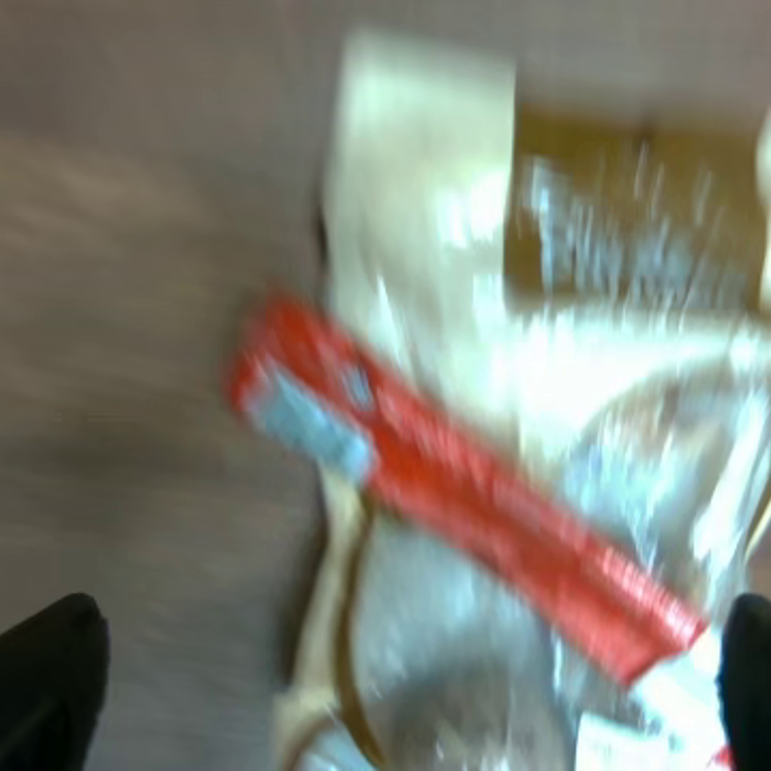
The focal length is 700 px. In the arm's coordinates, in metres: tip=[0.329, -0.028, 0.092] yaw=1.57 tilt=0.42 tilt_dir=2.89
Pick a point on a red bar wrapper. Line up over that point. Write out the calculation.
Red bar wrapper: pixel (320, 397)
Going straight down, the gripper lands at: (363, 501)
Offset right in the image ~ -0.011 m
Offset up in the image ~ 0.027 m
Image right, in the arm's axes = (cos(yaw), sin(yaw)) = (cos(1.57), sin(1.57)) = (0.001, 1.000)
Image up, in the arm's axes = (-sin(yaw), cos(yaw)) = (-1.000, 0.001)
Move = offset right * image right + offset up * image up = -0.011 * (0.001, 1.000) + 0.027 * (-1.000, 0.001) = (-0.027, -0.011) m
New position = tip + move = (0.329, -0.028) + (-0.027, -0.011) = (0.302, -0.039) m
Distance to move = sqrt((-0.027)**2 + (-0.011)**2) = 0.029 m
Lined up before moving (within 0.02 m)? 0.029 >= 0.02, so no
